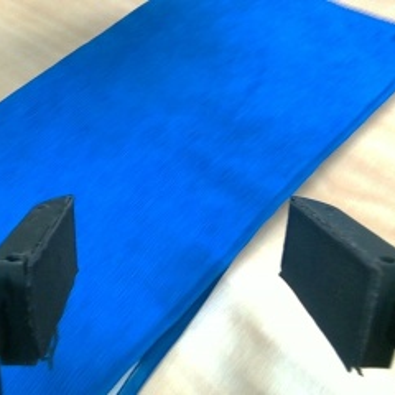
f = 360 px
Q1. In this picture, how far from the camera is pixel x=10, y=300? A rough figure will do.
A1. 6 centimetres

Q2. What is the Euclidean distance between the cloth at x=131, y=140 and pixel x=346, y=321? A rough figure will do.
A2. 13 centimetres

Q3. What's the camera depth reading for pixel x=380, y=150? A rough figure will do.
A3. 19 centimetres

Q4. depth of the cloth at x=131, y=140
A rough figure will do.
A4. 18 centimetres

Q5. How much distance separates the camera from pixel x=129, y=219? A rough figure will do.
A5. 16 centimetres

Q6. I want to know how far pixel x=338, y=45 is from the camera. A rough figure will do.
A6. 22 centimetres

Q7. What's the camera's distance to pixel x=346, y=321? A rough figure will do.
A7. 8 centimetres

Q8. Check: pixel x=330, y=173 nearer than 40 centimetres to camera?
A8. yes

